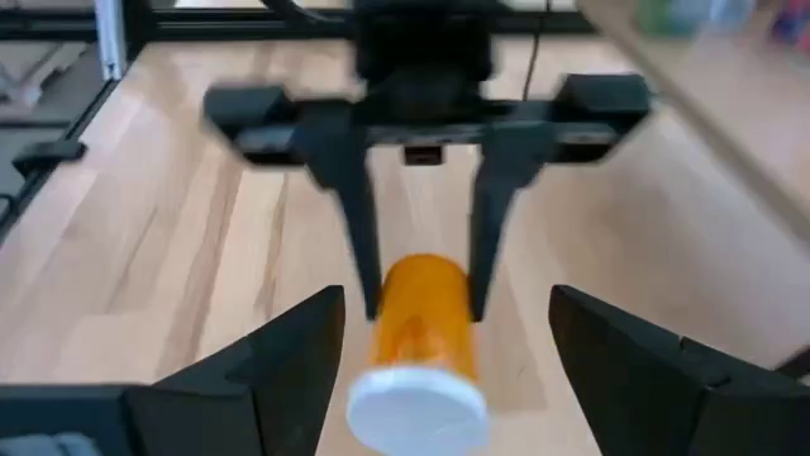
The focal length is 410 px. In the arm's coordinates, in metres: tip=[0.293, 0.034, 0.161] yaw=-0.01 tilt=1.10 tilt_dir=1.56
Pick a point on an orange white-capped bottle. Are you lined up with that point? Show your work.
Orange white-capped bottle: at (418, 413)
Spot straight below the gripper: (439, 358)
Error right in the picture ≈ -0.007 m
Error up in the picture ≈ -0.014 m
Picture right, in the arm's axes = (cos(yaw), sin(yaw)) = (cos(-0.01), sin(-0.01)) = (1.000, -0.010)
Picture up, in the arm's axes = (-sin(yaw), cos(yaw)) = (0.010, 1.000)
Move = error right · picture right + error up · picture up = -0.007 · (1.000, -0.010) + (-0.014) · (0.010, 1.000) = (-0.007, -0.014) m
Goal = tip + move = (0.293, 0.034) + (-0.007, -0.014) = (0.286, 0.020) m
Length of the move = √((-0.007)² + (-0.014)²) = 0.016 m
Lined up (within 0.02 m)? 0.016 < 0.02, so yes
